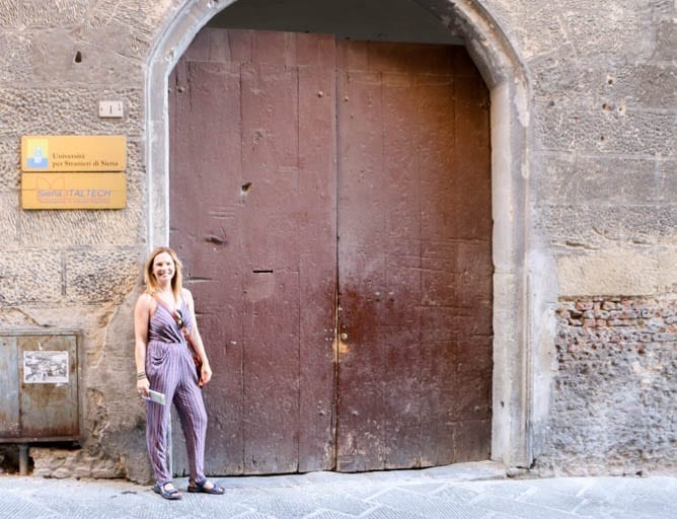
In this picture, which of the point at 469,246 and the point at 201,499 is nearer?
the point at 201,499

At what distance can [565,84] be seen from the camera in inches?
151

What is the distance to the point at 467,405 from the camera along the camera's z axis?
4.05 meters

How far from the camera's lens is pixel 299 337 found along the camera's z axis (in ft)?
12.8

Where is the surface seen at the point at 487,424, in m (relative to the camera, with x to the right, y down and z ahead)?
(0.90, 0.99, 4.07)

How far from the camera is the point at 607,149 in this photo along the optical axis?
3.87 m

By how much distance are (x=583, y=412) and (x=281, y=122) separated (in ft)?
7.87

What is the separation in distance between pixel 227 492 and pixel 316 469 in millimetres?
622

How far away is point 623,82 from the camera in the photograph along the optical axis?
3887 millimetres

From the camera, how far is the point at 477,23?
3789 mm

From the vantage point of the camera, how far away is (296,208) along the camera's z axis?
3875mm

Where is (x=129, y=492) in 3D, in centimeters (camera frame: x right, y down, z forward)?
(-104, 116, 336)

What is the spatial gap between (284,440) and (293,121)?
72.4 inches

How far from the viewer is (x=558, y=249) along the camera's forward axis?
151 inches

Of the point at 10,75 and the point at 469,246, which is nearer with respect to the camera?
the point at 10,75

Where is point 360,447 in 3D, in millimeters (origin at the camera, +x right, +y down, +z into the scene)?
(128, 1105, 3965)

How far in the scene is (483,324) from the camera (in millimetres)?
4055

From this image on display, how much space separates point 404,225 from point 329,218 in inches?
17.9

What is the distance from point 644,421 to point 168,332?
8.99ft

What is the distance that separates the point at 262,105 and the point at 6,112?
52.4 inches
